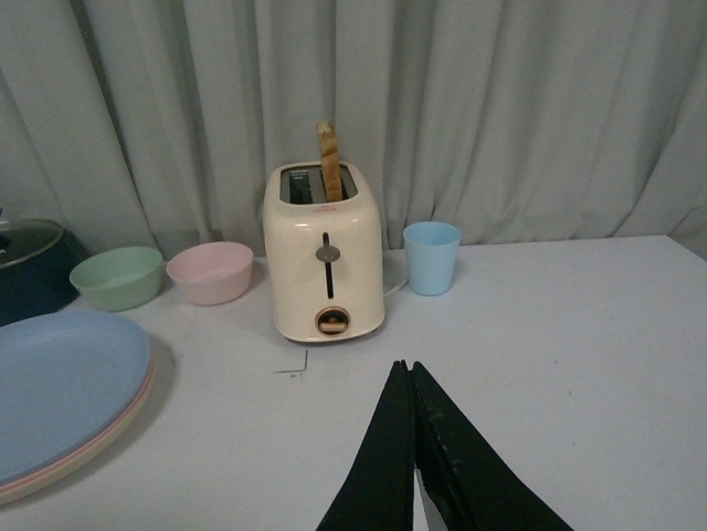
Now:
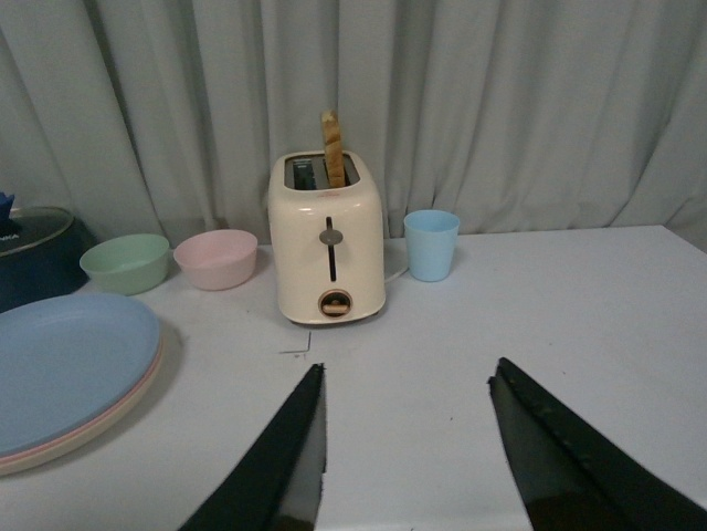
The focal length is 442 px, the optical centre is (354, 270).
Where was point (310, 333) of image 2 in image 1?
[307, 351]
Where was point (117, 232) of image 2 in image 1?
[109, 245]
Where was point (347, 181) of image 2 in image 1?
[344, 194]
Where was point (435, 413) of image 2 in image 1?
hidden
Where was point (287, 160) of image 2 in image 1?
[283, 172]
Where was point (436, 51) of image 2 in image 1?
[436, 60]
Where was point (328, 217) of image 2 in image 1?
[325, 233]
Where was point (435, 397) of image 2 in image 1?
hidden
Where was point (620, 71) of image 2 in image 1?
[623, 79]
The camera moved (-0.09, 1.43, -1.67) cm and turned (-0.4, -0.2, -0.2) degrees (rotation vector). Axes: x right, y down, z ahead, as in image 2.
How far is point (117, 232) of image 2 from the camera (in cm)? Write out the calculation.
Match in image 1: (109, 245)
Lens distortion: small
With the camera's turn undone = (109, 245) rotated by (0.4, 0.2, 0.2) degrees = (111, 241)
Parallax in y = 241 - 232 = 9 px, too small to triangulate
Estimated depth ≈ 68.6 cm
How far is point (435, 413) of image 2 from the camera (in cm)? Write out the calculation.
Match in image 1: hidden, so can't triangulate
Estimated depth ≈ 41.9 cm
